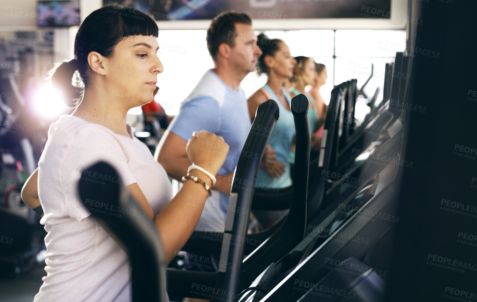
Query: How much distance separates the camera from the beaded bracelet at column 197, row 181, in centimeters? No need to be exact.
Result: roughly 133 cm
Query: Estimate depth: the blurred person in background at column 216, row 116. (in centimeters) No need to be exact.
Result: roughly 200 cm
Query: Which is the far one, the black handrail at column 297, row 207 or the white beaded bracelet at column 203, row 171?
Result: the black handrail
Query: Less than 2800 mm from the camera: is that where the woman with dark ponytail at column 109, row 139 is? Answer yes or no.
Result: yes
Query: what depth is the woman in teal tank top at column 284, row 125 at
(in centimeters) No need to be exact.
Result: roughly 257 cm
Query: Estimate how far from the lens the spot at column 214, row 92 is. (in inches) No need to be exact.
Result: roughly 80 in
